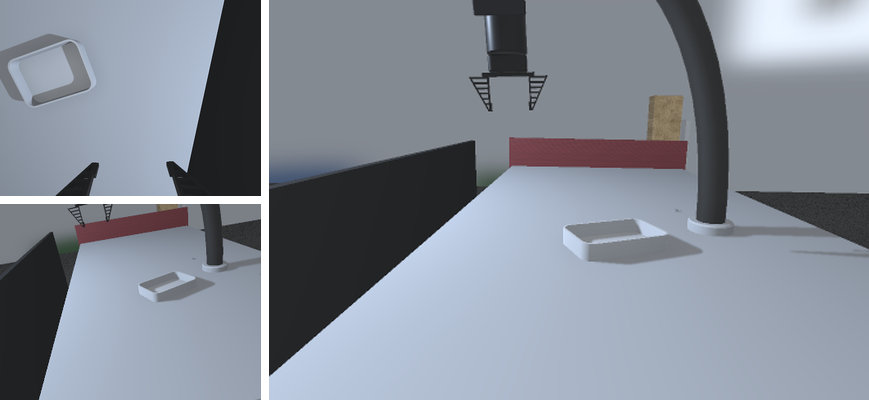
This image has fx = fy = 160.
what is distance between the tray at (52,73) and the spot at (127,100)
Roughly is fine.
around 18 centimeters
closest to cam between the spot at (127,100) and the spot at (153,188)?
the spot at (127,100)
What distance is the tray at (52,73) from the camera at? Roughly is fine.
around 36 centimeters
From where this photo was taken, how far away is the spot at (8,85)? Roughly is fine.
around 38 centimeters
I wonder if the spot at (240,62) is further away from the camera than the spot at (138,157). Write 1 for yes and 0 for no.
1
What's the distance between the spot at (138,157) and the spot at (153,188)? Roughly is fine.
around 11 centimeters
